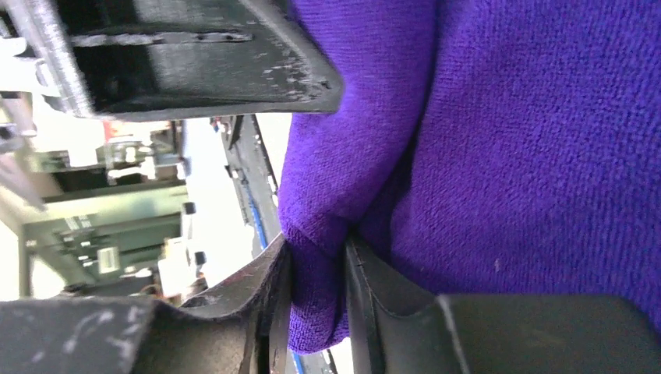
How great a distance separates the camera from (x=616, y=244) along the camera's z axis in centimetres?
7.0

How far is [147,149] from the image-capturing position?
2.758 metres

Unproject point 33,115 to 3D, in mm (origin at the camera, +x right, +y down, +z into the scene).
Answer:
(-640, -158, 716)

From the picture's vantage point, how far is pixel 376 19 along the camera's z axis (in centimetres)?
9.1

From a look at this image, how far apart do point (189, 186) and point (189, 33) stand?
758 mm

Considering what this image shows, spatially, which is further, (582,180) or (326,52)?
(326,52)

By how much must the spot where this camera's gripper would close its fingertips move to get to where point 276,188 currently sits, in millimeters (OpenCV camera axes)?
(-43, -21, 140)

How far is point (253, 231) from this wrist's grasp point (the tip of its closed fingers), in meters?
0.214

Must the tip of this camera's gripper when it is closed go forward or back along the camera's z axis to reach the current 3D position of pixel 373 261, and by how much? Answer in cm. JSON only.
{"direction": "back", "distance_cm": 4.5}

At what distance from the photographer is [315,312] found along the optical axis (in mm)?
126

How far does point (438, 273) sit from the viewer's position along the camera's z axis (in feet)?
0.341

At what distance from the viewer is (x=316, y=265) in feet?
0.406

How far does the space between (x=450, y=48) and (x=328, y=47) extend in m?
0.035

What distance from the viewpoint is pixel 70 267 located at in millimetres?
3923

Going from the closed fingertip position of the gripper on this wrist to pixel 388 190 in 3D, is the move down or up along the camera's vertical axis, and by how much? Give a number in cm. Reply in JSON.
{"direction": "up", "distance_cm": 2.0}

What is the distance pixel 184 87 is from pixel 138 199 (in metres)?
4.606

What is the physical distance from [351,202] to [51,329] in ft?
0.299

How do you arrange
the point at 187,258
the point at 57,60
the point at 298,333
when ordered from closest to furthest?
the point at 57,60 < the point at 298,333 < the point at 187,258

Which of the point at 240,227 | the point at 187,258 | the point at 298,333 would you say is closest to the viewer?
the point at 298,333

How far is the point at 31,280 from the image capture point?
12.200ft

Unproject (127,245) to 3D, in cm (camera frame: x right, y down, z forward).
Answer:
(-251.1, 69.8, 412.7)

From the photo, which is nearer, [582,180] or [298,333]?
[582,180]

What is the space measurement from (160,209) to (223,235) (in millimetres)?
4188

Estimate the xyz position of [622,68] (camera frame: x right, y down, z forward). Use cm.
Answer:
(5.8, -2.4, 6.7)

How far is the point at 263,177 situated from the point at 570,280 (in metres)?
0.262

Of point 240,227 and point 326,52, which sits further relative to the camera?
point 240,227

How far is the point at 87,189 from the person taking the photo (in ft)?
12.798
